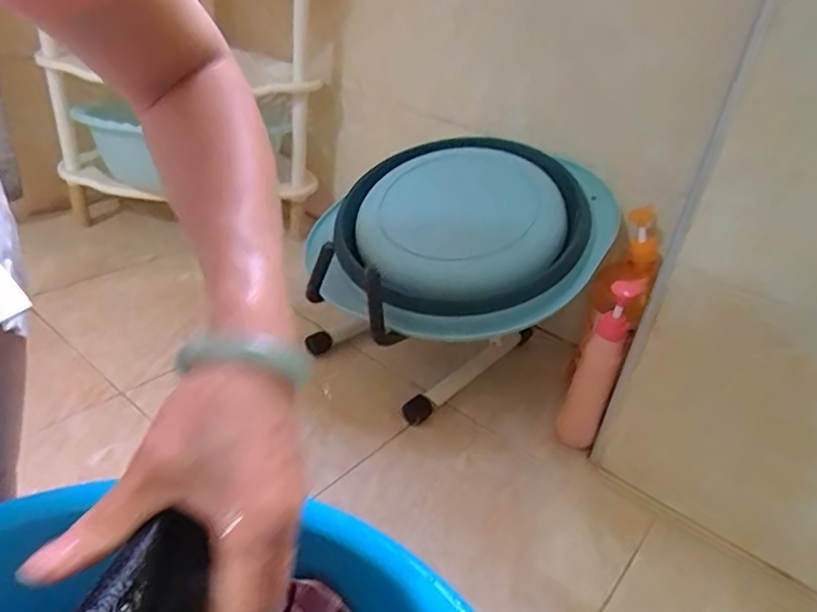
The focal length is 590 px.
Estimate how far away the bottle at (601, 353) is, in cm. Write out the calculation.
Edges: (629, 279), (569, 446)
Physical size ≈ 21.9 cm
Apparent size = √((629 − 569)² + (446 − 279)²) = 177 px
Distance = focal length × physical size ÷ apparent size = 590 × 21.9 ÷ 177 = 73.0 cm
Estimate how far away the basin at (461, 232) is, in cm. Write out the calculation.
Edges: (304, 244), (612, 244)
Physical size ≈ 41.1 cm
Apparent size = 612 − 304 = 308 px
Distance = focal length × physical size ÷ apparent size = 590 × 41.1 ÷ 308 = 78.7 cm
